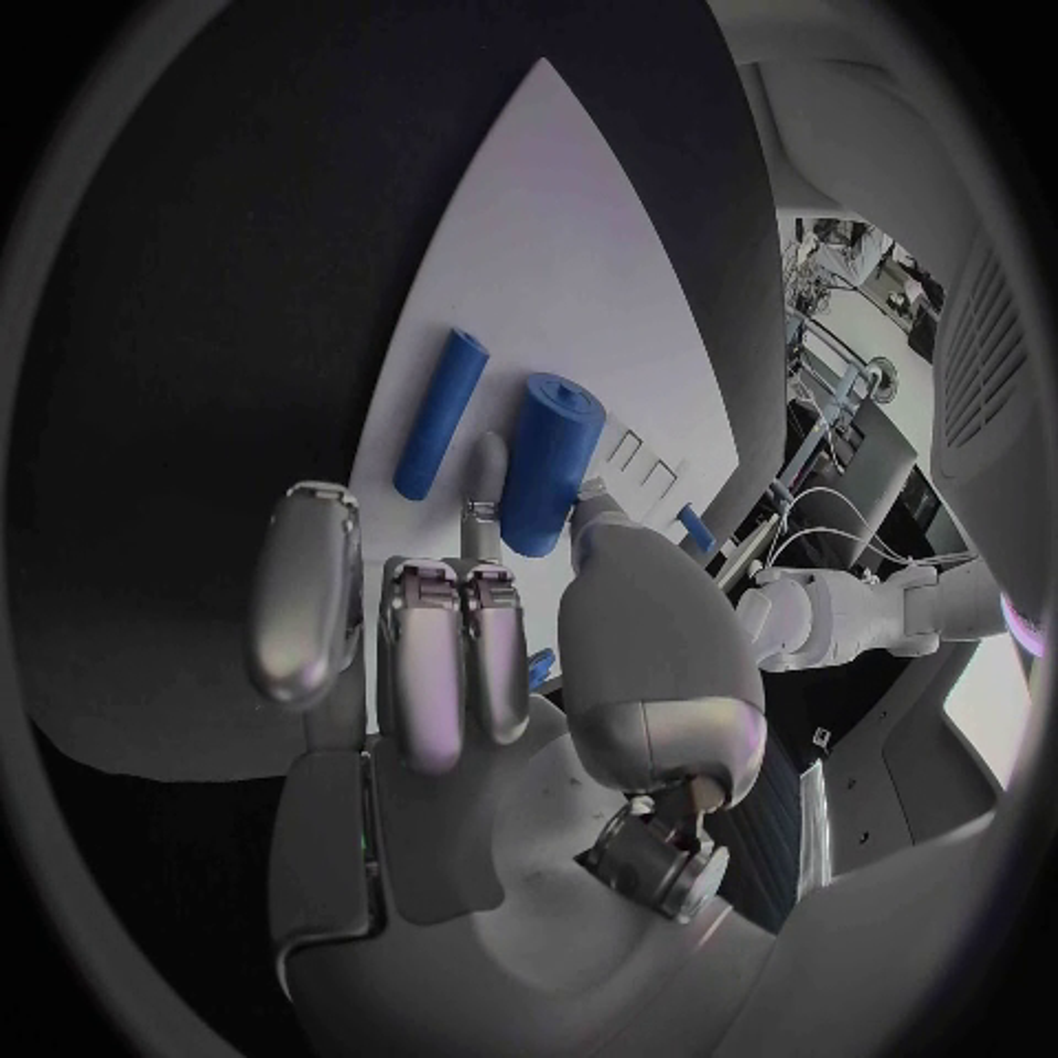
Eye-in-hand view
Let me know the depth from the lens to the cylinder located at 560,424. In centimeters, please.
About 9.6 centimeters from the camera.

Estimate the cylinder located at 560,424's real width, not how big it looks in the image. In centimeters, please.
I'd say 2.7 centimeters.

